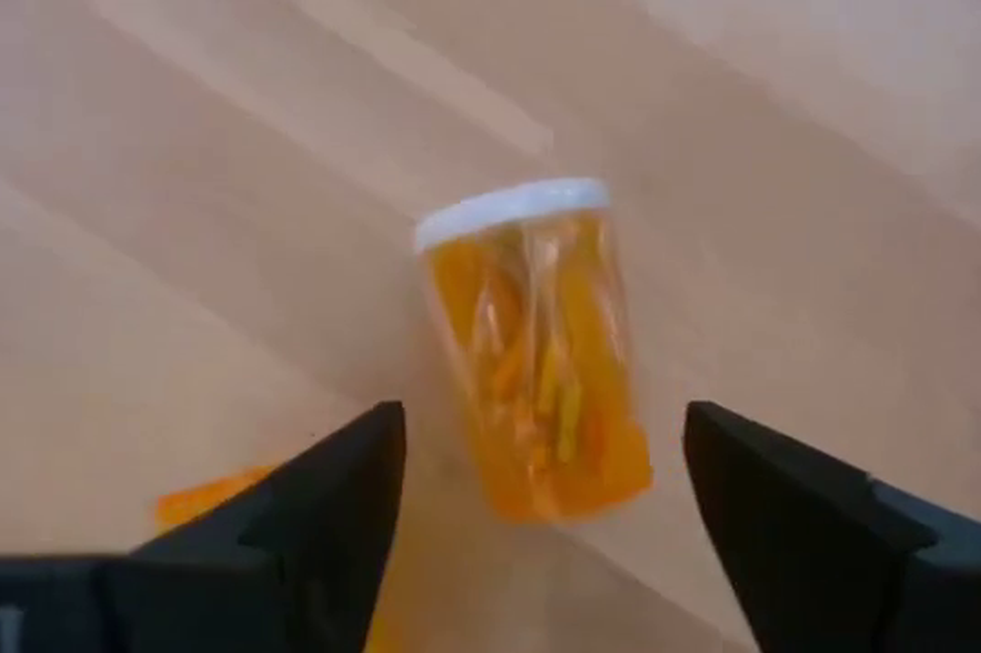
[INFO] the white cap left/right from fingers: left: 12 millimeters
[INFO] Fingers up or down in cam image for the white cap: up
